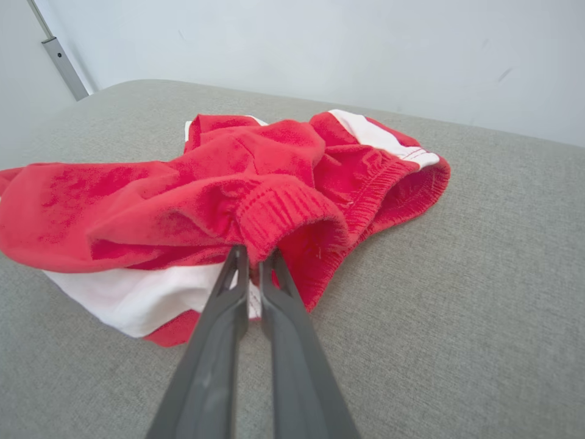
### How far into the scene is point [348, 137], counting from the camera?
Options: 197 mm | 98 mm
197 mm

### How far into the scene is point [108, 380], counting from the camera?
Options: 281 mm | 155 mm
155 mm

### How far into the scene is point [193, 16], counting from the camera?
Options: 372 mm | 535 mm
535 mm

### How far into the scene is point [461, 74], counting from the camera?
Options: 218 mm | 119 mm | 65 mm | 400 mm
400 mm

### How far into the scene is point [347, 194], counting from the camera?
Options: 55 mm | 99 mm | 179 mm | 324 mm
179 mm

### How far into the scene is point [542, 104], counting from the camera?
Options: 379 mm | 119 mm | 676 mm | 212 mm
379 mm

